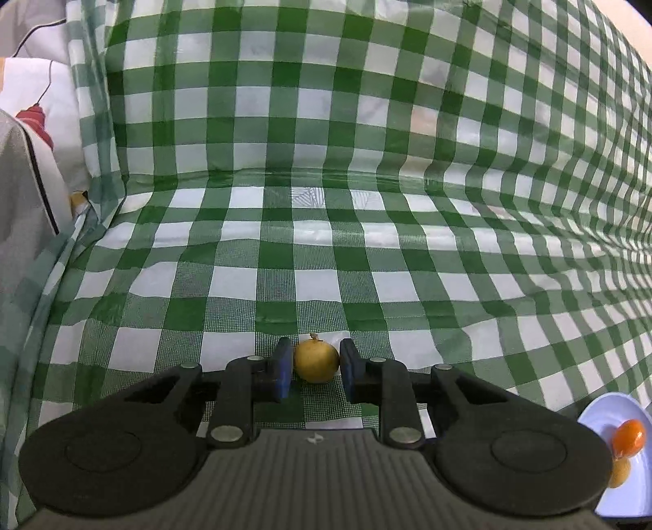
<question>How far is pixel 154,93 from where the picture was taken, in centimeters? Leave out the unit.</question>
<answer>22.7</answer>
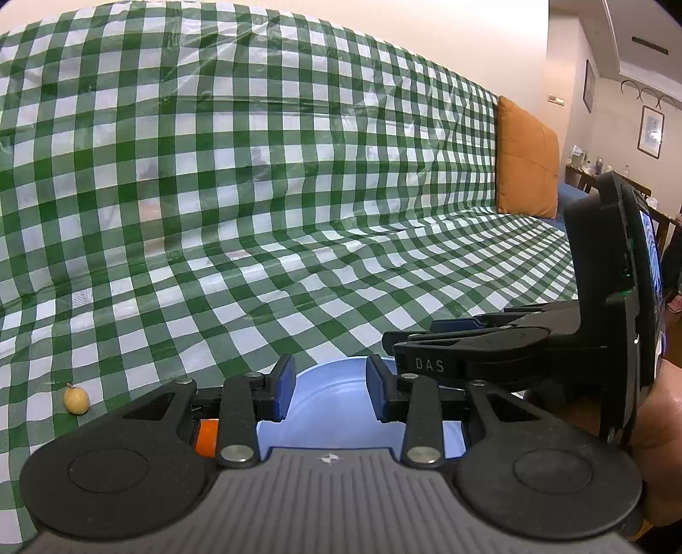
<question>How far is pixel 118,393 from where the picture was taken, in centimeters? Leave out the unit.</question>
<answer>23.4</answer>
